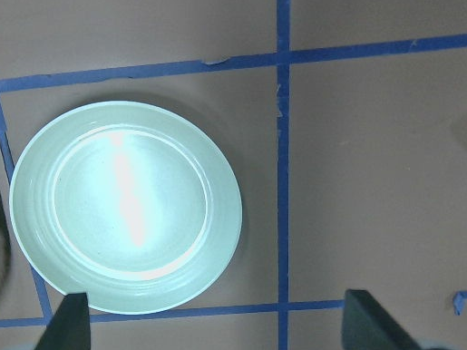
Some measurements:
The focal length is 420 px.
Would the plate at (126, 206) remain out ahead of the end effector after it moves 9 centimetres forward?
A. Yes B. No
A.

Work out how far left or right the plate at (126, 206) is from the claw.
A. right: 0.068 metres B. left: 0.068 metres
B.

